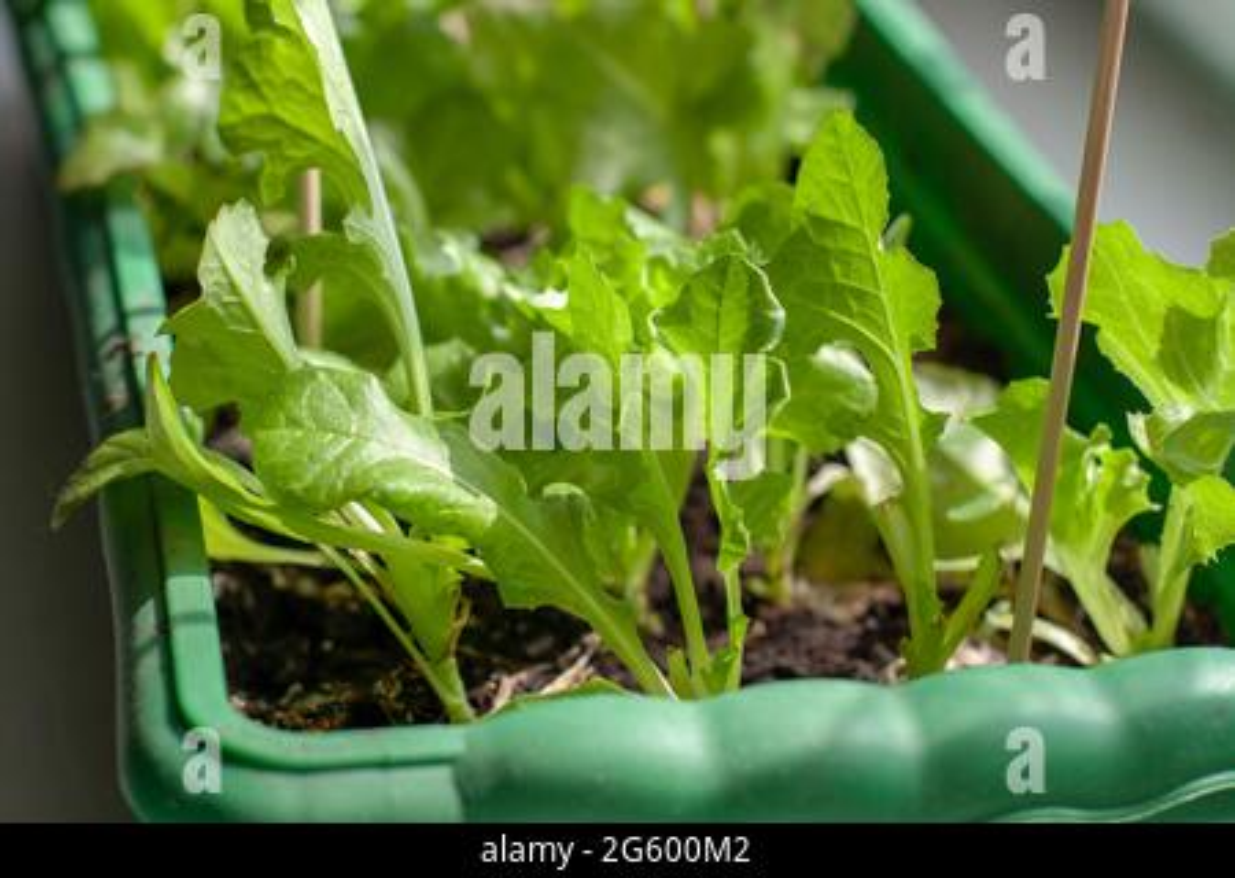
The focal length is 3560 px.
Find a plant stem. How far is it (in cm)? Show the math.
Pixel: (681, 574)
Opposite edges: (654, 456), (701, 679)
Span in the image = sqrt((701 - 654)**2 + (679 - 456)**2) = 228 px
Real span ~ 3.9 cm
Distance from the camera = focal length * real span / span in the image = 3560 * 3.9 / 228 = 60.9 cm
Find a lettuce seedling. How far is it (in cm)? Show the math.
Pixel: (865, 360)
Opposite edges: (810, 146), (937, 668)
Span in the image = sqrt((937 - 810)**2 + (668 - 146)**2) = 537 px
Real span ~ 9.2 cm
Distance from the camera = focal length * real span / span in the image = 3560 * 9.2 / 537 = 61.0 cm
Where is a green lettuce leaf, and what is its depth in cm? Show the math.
Pixel: (1079, 506)
Opposite edges: (1025, 382), (1137, 643)
Span in the image = sqrt((1137 - 1025)**2 + (643 - 382)**2) = 284 px
Real span ~ 5.0 cm
Distance from the camera = focal length * real span / span in the image = 3560 * 5.0 / 284 = 62.7 cm
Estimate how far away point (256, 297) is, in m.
0.598
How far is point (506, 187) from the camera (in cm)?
79.5
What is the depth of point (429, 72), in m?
0.787
